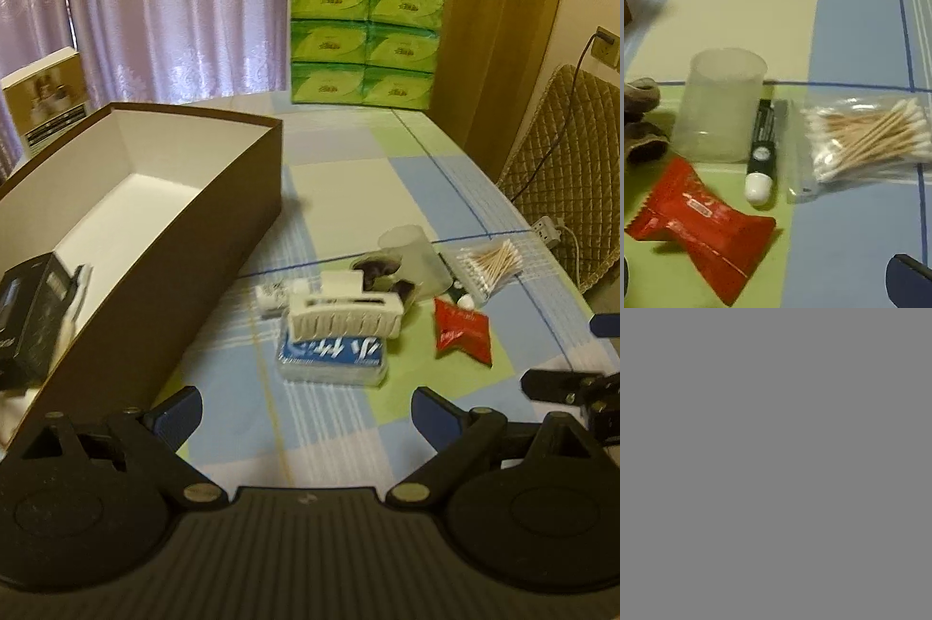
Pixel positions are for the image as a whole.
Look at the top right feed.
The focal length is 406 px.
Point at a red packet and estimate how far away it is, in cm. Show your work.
Location: (704, 219)
Edges: (648, 194), (757, 267)
Size in the image = √((757 − 648)² + (267 − 194)²) = 131 px
True size ≈ 7.1 cm
Distance = focal length × true size ÷ size in the image = 406 × 7.1 ÷ 131 = 22.0 cm
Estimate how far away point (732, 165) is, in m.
0.257
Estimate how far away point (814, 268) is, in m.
0.212
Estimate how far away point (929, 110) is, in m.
0.261
